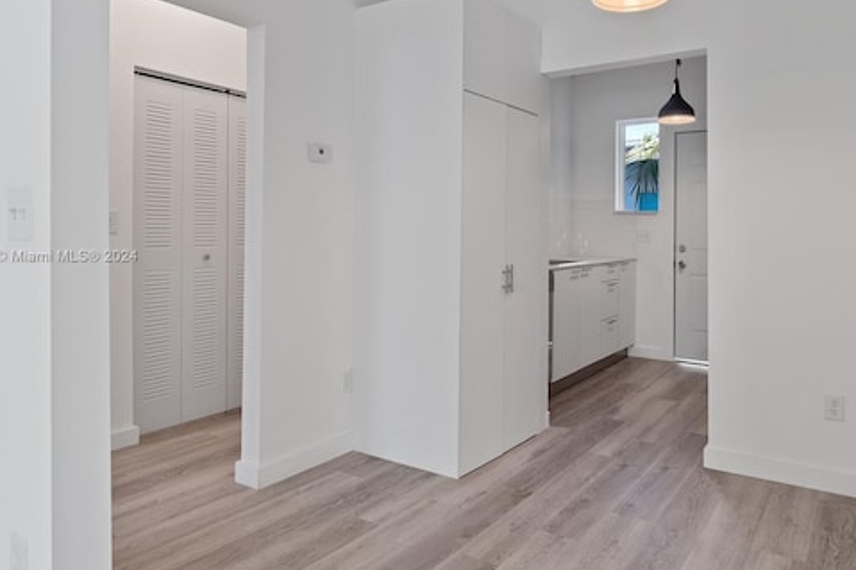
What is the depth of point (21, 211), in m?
1.32
